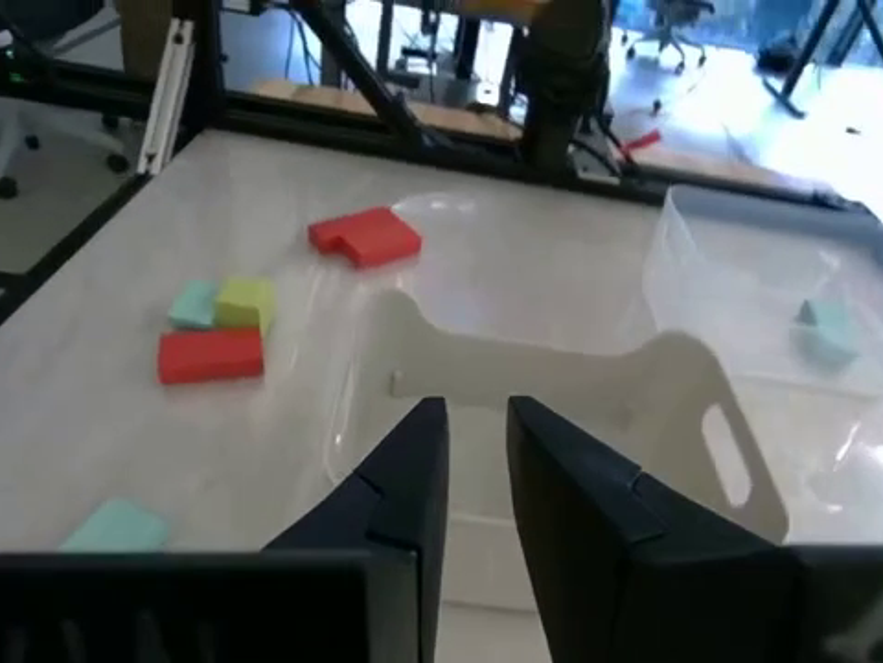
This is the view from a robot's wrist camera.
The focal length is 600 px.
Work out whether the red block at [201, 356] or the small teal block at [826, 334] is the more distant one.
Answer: The small teal block
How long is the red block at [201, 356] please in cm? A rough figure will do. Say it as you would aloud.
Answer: Six centimetres
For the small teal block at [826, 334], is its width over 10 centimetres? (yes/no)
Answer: No
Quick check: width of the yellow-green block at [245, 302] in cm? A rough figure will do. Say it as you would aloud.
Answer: Four centimetres
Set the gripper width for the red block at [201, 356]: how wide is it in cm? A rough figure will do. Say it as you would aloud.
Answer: Three centimetres
